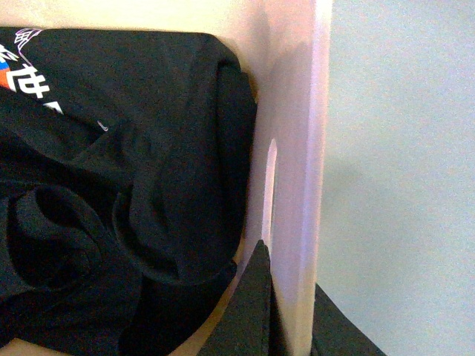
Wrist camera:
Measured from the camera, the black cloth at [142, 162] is 213 mm away.
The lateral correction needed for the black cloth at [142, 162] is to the left.
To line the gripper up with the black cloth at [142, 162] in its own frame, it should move 77 mm to the left and 25 mm down.
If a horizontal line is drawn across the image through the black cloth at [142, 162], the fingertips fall below it.
